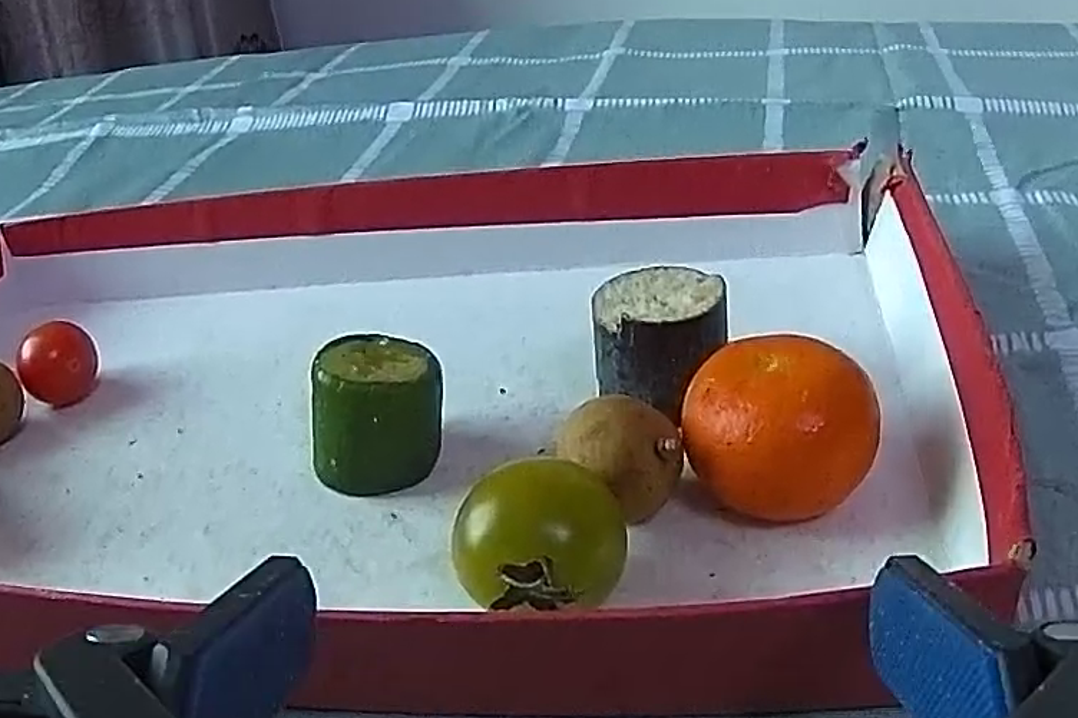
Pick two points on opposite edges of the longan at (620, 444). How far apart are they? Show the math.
Physical size: about 2.8 cm
Edges: (580, 407), (675, 495)
Size in pixels = sqrt((675 - 580)^2 + (495 - 407)^2) = 129 px
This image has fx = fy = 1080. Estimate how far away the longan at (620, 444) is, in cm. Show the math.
Distance = focal length * physical size / size in pixels = 1080 * 2.8 / 129 = 23.4 cm
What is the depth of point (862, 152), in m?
0.33
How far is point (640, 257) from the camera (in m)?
0.34
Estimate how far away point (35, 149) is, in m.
0.54
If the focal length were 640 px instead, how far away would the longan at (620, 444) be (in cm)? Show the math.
Distance = focal length * physical size / size in pixels = 640 * 2.8 / 129 = 13.9 cm
